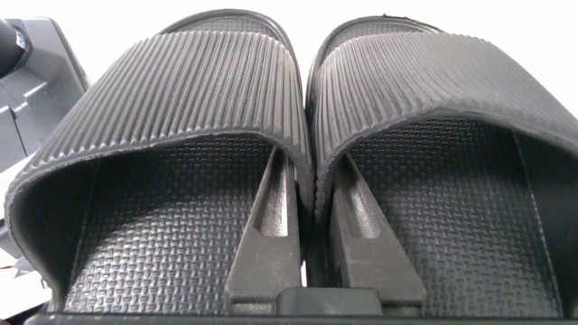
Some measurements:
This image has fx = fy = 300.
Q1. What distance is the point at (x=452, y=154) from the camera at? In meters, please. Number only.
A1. 0.113

